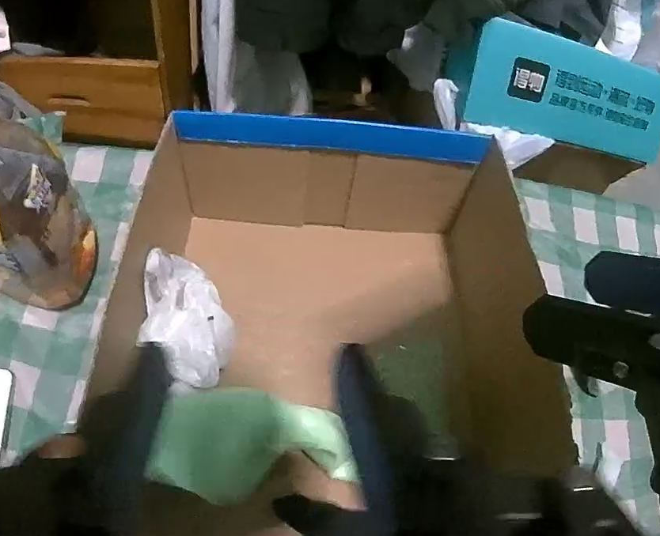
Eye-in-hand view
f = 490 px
Compute the depth of the open cardboard box at 331,141 in camera coordinates.
A. 31.5 centimetres
B. 15.2 centimetres
=> A. 31.5 centimetres
Compute the depth of pixel 210,266 in camera coordinates.
A. 36.3 centimetres
B. 16.7 centimetres
=> A. 36.3 centimetres
Compute the depth of the yellow-capped bottle at 6,210 in camera coordinates.
A. 5.2 centimetres
B. 22.0 centimetres
C. 10.7 centimetres
D. 2.5 centimetres
=> B. 22.0 centimetres
Compute the depth of pixel 15,390 in camera coordinates.
A. 29.1 centimetres
B. 19.8 centimetres
=> A. 29.1 centimetres
Compute the depth of pixel 146,101 in camera coordinates.
A. 127.8 centimetres
B. 76.3 centimetres
=> B. 76.3 centimetres
